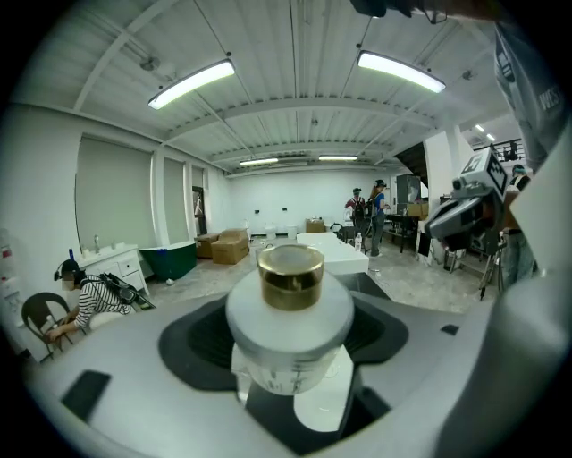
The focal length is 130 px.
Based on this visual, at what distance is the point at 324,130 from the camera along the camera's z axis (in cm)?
266.1

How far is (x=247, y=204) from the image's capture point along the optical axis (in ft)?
16.401

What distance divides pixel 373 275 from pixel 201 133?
14.139ft

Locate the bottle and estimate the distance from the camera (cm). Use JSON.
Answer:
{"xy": [290, 313], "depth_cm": 6.4}

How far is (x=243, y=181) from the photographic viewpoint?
4.857m

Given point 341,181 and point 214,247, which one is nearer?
point 214,247

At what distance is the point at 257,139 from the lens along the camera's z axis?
295.2 cm

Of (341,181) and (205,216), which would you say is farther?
(341,181)

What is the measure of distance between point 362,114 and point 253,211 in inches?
173.55

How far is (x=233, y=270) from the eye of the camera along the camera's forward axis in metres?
2.411

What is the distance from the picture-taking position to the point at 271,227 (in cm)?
475.0

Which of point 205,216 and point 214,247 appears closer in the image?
point 214,247

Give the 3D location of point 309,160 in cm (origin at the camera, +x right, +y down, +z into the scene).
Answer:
(82.2, -242.7, 446.0)

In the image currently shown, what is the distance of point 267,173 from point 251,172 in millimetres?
592

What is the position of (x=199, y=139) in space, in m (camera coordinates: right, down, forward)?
(-2.039, -2.090, 2.511)

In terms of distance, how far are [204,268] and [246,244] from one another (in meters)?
1.105

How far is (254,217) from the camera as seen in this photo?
5070 millimetres

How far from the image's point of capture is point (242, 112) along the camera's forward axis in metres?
1.721
